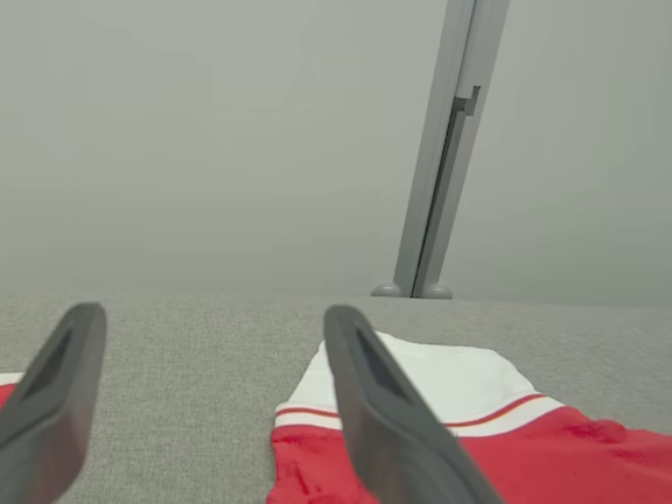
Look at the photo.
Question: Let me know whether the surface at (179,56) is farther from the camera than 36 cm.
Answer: yes

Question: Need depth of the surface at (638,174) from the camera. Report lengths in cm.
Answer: 80

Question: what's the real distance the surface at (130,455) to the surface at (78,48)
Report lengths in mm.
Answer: 517

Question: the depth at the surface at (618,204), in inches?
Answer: 32

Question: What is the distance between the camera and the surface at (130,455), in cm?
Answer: 26

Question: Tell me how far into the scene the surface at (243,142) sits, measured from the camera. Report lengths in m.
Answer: 0.69

